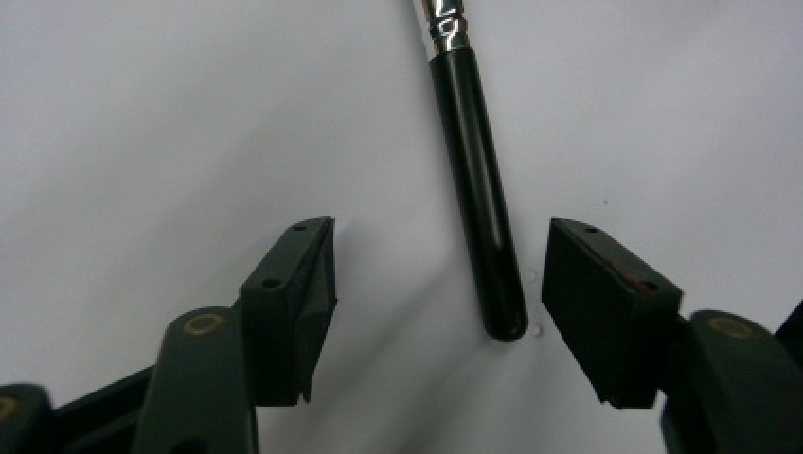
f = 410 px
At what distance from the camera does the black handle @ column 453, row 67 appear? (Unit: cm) Approximately 10.0 cm.
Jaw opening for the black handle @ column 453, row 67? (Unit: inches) Approximately 0.4 in.
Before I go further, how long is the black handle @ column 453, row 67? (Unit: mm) Approximately 74 mm.
